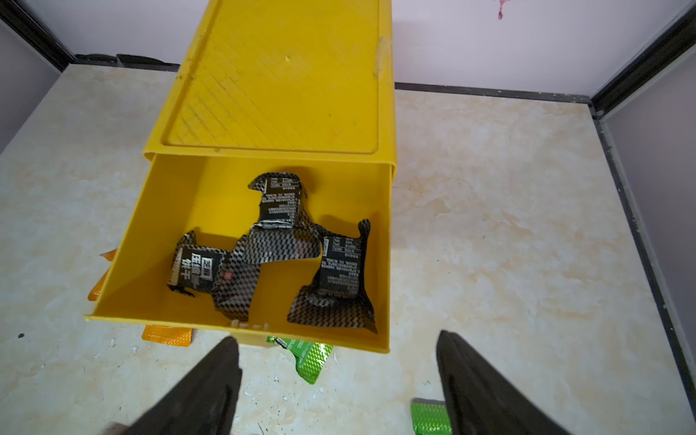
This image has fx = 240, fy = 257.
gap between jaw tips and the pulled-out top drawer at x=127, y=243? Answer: 0.17 metres.
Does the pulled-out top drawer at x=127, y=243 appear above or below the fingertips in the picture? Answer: Above.
